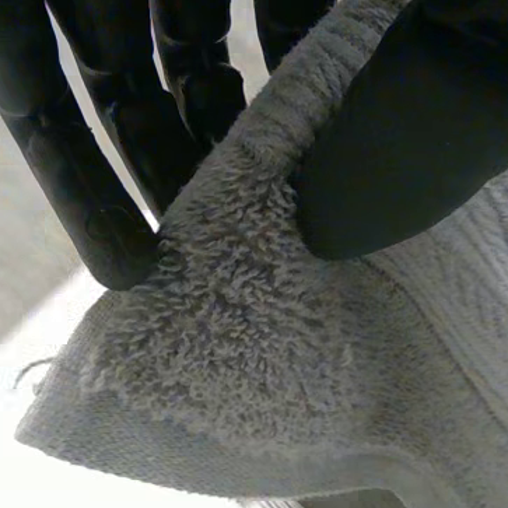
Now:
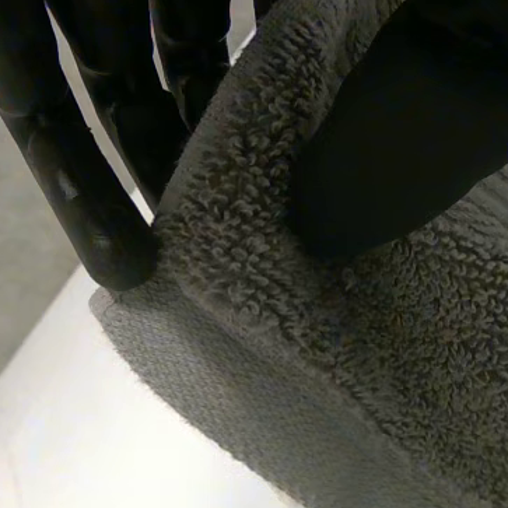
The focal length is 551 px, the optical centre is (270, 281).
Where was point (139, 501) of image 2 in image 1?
out of view
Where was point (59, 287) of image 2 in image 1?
[47, 298]
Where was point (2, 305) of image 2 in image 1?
out of view
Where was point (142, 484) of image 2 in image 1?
[90, 505]
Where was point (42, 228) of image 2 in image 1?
[43, 240]
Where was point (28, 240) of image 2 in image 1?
[28, 248]
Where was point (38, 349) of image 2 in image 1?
[16, 354]
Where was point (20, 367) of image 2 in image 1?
out of view
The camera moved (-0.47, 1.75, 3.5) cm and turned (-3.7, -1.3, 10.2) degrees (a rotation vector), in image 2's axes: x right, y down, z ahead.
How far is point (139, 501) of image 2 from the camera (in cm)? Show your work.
Same point in image 1: out of view, so can't triangulate
Depth: about 37.0 cm
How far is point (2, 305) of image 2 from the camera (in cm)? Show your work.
Same point in image 1: out of view, so can't triangulate
Depth: about 64.7 cm
